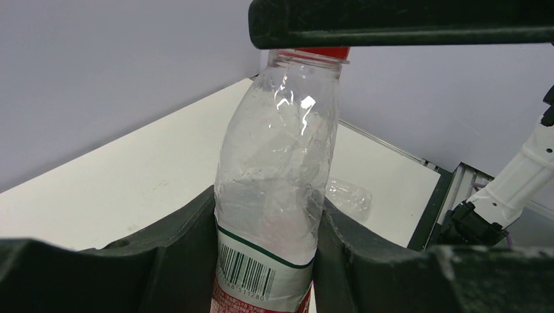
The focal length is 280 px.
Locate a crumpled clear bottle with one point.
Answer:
[349,196]

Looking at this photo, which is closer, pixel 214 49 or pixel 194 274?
pixel 194 274

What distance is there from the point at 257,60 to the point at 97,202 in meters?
0.72

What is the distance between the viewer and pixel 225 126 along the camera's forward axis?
808mm

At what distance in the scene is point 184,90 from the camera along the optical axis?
2.742ft

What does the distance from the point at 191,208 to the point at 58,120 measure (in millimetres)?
659

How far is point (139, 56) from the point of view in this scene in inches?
26.33

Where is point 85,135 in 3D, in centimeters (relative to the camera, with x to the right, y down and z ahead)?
(-44.9, -5.9, 66.1)

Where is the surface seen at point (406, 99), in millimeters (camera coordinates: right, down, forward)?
(368, -170, 787)

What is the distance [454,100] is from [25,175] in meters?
1.01

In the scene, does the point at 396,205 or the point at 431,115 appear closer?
the point at 396,205

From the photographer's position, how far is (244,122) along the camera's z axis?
10.4cm

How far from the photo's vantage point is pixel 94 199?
0.58 meters

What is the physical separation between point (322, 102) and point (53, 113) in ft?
2.25

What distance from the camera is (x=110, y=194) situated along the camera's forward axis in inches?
23.45

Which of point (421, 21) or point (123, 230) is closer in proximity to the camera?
point (421, 21)

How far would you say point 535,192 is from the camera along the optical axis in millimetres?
425

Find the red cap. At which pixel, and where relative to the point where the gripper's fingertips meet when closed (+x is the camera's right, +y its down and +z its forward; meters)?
(315, 53), offset (0.018, -0.052, -0.058)

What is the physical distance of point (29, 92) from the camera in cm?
53.0
